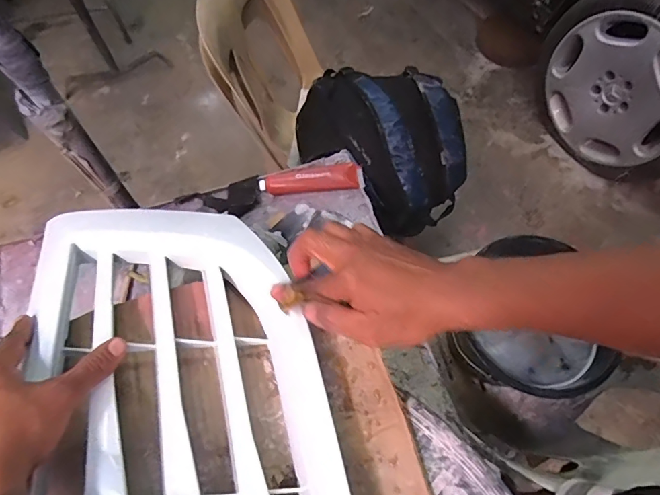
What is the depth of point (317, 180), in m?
0.752
